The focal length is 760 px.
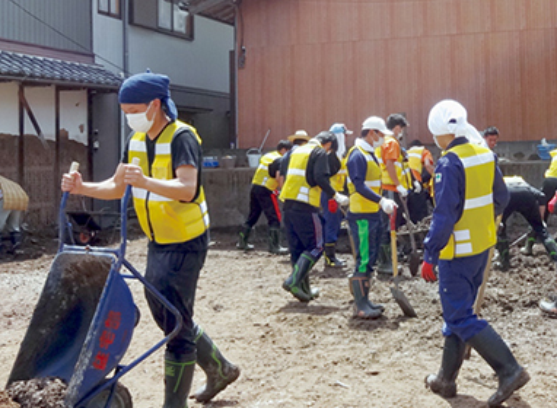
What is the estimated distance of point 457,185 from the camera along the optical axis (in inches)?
179

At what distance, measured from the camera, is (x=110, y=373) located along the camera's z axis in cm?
389

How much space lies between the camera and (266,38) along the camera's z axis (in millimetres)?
15500

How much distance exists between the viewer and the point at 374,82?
1475 cm

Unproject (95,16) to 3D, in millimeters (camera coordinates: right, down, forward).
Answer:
(-3931, -4025, 16161)

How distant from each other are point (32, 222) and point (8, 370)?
907 centimetres

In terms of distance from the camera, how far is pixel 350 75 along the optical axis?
14908 mm

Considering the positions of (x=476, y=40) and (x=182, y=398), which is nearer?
(x=182, y=398)

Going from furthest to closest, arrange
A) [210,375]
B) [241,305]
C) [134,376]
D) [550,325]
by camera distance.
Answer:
[241,305]
[550,325]
[134,376]
[210,375]

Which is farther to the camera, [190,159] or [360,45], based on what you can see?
[360,45]

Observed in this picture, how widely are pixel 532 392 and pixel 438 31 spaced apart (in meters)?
10.8

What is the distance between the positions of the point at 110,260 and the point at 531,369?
119 inches

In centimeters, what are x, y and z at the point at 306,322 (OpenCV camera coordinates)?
(25, 106, 683)

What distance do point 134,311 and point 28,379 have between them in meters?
0.66

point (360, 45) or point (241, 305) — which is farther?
point (360, 45)

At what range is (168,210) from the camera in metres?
4.07

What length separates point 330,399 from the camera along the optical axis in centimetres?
467

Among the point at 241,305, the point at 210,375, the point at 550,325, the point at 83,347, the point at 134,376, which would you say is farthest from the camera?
the point at 241,305

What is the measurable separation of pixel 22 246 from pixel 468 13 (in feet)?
29.7

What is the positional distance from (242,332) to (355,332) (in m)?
0.98

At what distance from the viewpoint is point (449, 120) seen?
4586mm

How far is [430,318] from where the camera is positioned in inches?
269

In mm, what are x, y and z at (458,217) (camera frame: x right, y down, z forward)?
(1064, 81, 4526)
